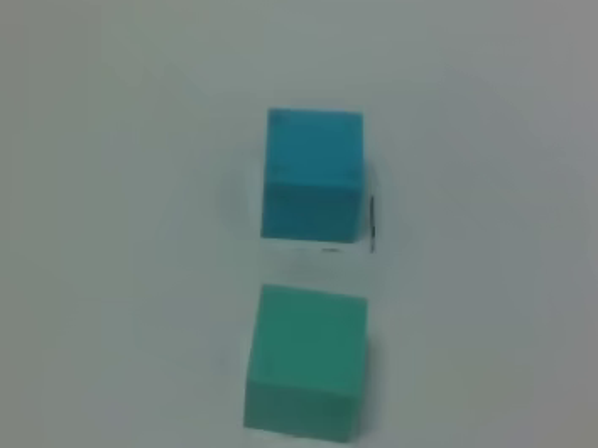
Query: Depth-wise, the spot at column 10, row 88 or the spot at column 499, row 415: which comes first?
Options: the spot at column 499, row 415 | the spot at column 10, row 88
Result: the spot at column 499, row 415
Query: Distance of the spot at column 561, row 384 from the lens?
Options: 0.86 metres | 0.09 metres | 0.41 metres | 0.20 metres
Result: 0.41 metres
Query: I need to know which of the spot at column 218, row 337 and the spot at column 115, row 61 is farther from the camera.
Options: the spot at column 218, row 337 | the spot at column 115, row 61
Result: the spot at column 115, row 61
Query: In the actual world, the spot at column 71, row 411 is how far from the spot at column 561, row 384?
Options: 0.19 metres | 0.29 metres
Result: 0.19 metres
